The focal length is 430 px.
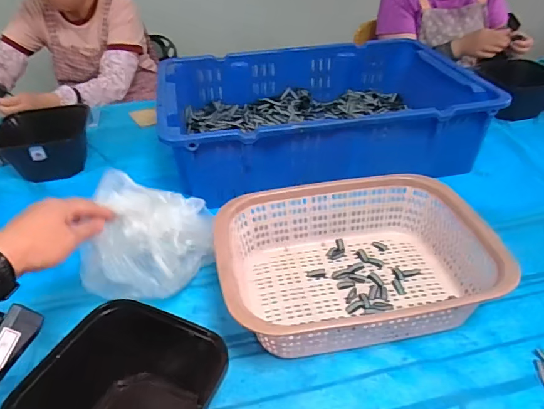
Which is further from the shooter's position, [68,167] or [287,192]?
[68,167]

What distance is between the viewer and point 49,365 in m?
0.451

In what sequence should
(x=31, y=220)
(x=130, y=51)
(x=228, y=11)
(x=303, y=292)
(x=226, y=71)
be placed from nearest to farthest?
(x=31, y=220)
(x=303, y=292)
(x=226, y=71)
(x=130, y=51)
(x=228, y=11)

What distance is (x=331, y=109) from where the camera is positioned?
3.657ft

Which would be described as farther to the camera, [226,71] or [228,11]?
[228,11]

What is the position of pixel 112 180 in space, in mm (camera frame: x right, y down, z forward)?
(-203, -30, 548)

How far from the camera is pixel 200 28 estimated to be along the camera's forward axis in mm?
2700

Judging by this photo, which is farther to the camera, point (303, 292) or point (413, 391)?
point (303, 292)

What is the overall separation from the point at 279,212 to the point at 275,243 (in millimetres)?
55

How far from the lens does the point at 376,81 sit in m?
1.151

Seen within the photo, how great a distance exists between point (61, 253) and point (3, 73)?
3.760 ft

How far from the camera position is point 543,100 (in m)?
1.055

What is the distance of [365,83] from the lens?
114.6cm

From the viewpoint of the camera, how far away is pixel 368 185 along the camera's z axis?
714 millimetres

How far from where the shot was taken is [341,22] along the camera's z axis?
254.3 cm

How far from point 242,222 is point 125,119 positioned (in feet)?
2.133

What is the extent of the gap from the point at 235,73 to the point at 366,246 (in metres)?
0.598

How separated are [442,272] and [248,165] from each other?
373 millimetres

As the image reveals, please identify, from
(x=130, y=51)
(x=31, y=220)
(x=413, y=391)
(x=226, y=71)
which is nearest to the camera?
(x=31, y=220)

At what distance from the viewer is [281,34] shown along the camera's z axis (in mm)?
2643

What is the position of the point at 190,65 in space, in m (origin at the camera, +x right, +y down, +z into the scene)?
(-0.198, -0.336, 1.041)

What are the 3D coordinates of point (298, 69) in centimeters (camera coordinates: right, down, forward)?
(6.7, -34.7, 110.5)

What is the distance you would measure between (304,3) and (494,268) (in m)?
2.353
